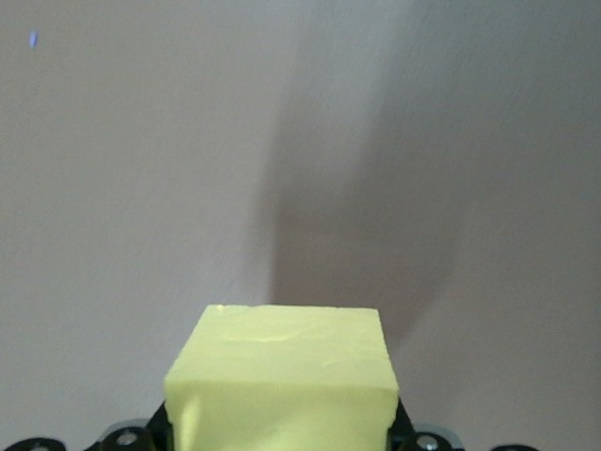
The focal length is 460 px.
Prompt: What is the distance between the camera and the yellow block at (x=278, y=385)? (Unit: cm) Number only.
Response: 11.8

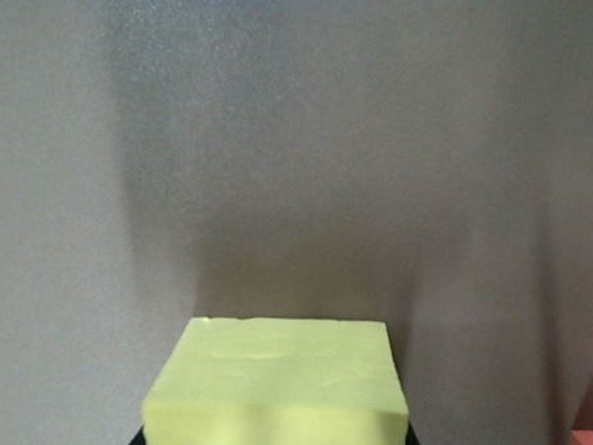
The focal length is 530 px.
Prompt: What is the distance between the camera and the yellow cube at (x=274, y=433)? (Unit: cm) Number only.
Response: 12.0

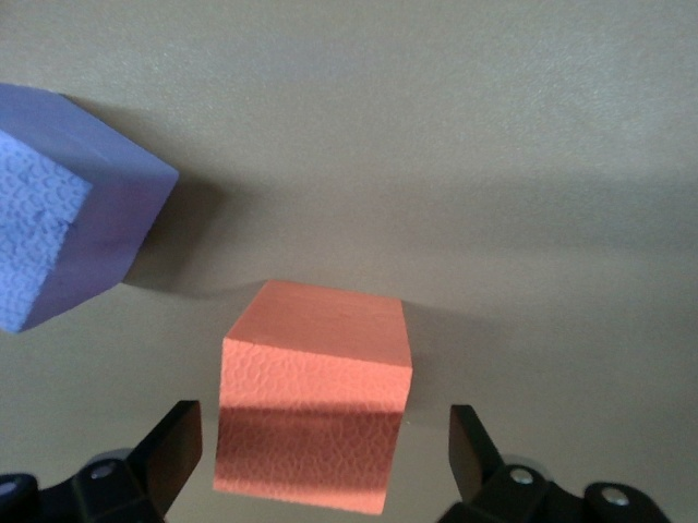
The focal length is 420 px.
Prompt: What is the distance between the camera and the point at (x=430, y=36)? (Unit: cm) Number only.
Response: 16.1

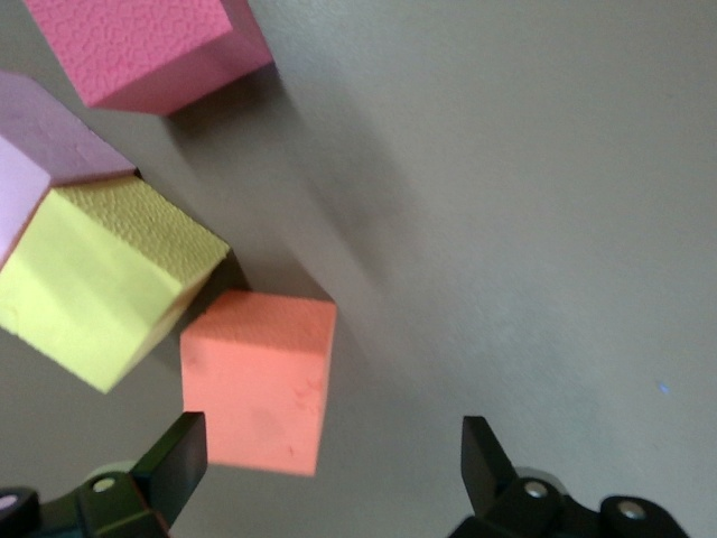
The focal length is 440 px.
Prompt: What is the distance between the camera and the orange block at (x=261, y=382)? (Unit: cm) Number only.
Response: 18.2

